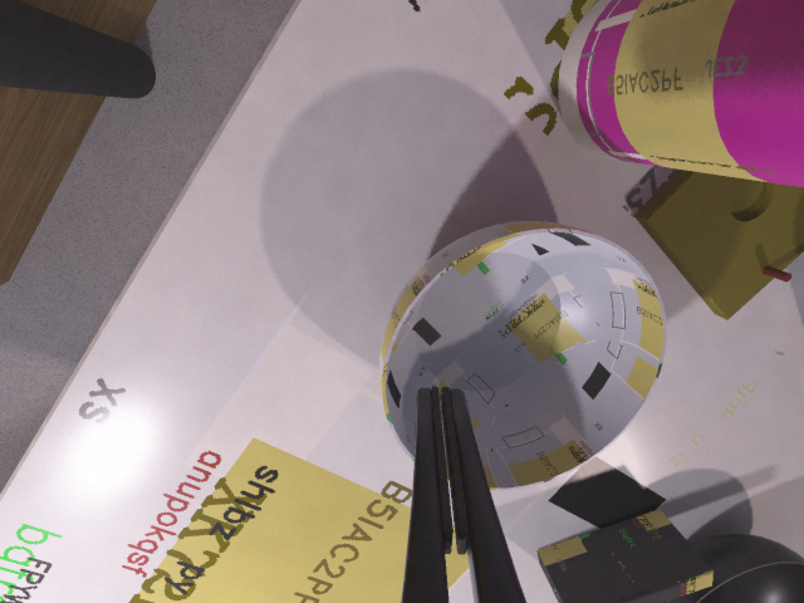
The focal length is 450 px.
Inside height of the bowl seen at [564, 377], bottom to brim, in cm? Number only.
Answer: 4.7
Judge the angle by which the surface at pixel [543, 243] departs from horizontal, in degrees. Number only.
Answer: 50
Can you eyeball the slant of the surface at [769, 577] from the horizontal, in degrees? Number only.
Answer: 50
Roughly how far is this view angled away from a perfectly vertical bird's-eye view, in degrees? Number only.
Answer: 24
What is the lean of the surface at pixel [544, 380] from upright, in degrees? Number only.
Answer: 47
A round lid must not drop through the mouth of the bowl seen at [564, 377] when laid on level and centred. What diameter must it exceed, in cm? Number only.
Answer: 11.7
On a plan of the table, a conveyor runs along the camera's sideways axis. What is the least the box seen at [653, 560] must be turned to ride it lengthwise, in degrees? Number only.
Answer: 14
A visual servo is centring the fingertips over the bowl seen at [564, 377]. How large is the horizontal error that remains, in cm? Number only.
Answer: 6.2
